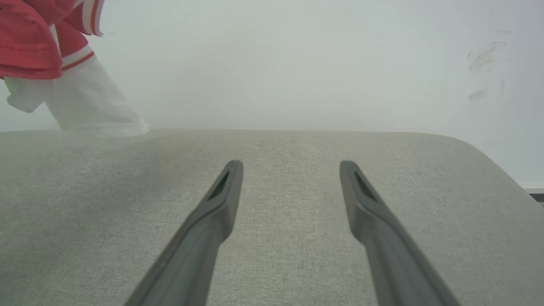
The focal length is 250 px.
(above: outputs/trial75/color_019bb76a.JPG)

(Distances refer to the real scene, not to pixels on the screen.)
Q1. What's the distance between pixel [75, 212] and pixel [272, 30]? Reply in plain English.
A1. Going straight from pixel [75, 212] to pixel [272, 30] covers 46 cm.

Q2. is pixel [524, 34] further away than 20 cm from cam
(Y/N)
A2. Y.

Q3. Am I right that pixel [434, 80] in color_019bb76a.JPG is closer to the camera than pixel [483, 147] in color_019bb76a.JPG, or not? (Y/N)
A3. Y.

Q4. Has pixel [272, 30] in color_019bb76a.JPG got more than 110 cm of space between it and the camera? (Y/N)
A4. N.

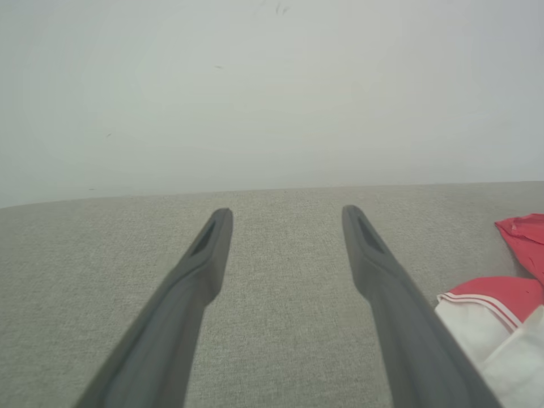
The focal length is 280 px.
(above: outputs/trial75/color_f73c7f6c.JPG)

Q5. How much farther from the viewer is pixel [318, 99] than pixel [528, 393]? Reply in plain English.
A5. Along the optical axis, pixel [318, 99] lies beyond pixel [528, 393] by 38 cm.

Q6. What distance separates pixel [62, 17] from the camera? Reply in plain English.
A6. Measured from the camera, pixel [62, 17] is 42 cm away.

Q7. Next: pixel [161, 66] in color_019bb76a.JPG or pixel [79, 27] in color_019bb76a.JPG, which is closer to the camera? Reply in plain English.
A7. In the depth comparison of pixel [161, 66] in color_019bb76a.JPG and pixel [79, 27] in color_019bb76a.JPG, the closer one is pixel [79, 27] in color_019bb76a.JPG.

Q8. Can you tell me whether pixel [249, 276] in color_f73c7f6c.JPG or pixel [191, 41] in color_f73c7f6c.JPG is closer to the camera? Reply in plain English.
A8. Out of pixel [249, 276] in color_f73c7f6c.JPG and pixel [191, 41] in color_f73c7f6c.JPG, closest to the camera is pixel [249, 276] in color_f73c7f6c.JPG.

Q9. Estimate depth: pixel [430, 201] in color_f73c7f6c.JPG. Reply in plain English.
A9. The estimated depth of pixel [430, 201] in color_f73c7f6c.JPG from the camera is 39 cm.

